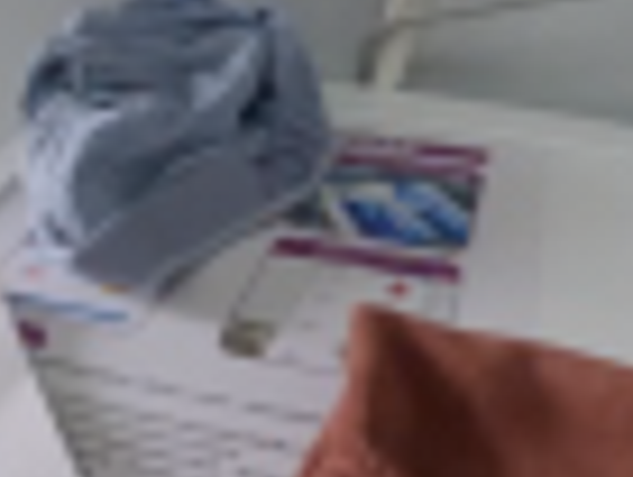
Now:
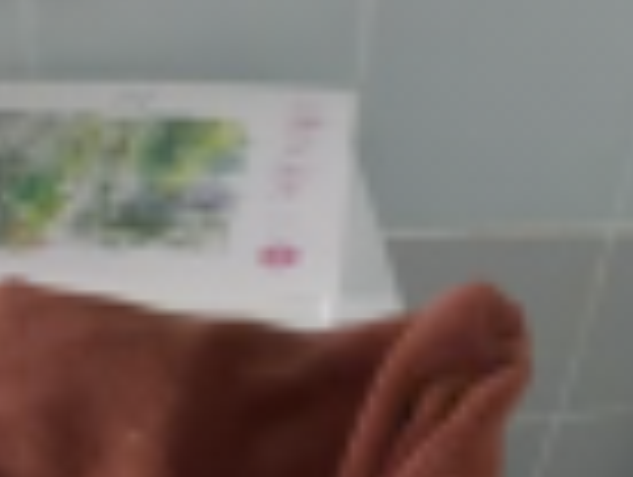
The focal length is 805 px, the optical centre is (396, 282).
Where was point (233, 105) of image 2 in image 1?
out of view
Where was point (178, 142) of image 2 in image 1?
out of view
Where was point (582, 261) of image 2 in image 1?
out of view
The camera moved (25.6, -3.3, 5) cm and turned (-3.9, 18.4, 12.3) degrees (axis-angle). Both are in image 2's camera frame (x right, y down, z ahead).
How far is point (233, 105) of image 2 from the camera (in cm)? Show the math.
Match in image 1: out of view, so can't triangulate
Depth ≈ 40.7 cm
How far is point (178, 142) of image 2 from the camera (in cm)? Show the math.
Match in image 1: out of view, so can't triangulate
Depth ≈ 37.5 cm
